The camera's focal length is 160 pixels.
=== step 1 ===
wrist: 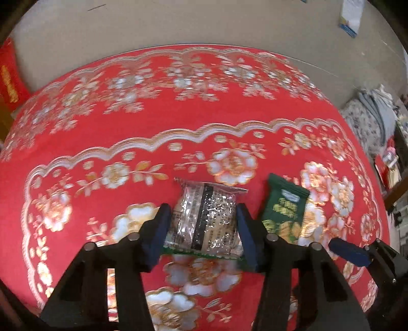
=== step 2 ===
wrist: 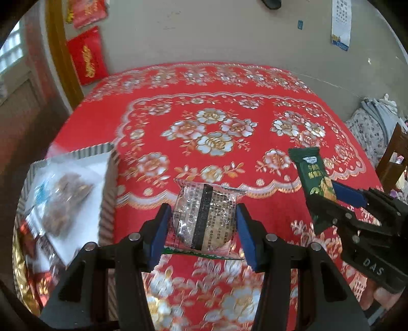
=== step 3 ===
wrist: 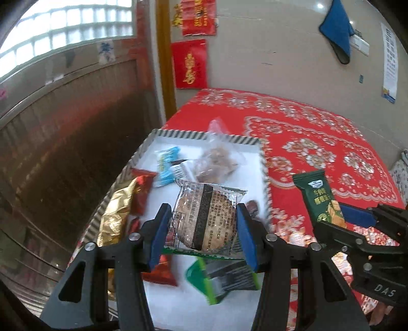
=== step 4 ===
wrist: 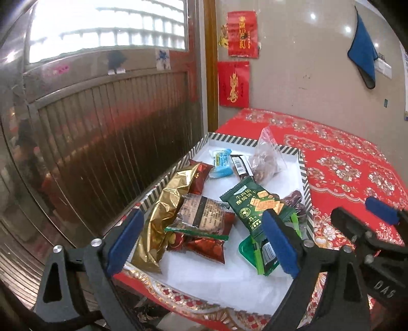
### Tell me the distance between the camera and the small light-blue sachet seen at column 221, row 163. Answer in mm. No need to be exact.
295

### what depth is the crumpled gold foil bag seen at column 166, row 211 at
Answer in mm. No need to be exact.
189

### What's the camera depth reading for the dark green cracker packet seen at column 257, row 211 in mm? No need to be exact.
161

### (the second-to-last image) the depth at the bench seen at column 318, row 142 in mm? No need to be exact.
354

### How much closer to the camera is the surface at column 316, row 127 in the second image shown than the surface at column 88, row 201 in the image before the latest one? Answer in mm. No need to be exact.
100

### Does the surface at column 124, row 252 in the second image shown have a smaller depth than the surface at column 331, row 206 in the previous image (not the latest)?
Yes

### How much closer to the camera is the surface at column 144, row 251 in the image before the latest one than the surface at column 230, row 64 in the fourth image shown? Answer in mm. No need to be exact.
614

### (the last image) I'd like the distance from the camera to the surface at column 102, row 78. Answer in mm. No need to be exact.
287

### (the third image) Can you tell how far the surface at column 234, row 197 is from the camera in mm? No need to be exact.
117

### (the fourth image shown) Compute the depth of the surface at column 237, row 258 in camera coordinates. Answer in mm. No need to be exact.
162

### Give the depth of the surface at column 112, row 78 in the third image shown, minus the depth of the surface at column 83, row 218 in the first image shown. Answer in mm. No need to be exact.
282

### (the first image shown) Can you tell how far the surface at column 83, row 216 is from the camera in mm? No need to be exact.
112

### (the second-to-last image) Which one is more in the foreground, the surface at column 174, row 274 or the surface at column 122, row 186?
surface at column 174, row 274

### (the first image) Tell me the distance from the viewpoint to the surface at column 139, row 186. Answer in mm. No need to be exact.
133

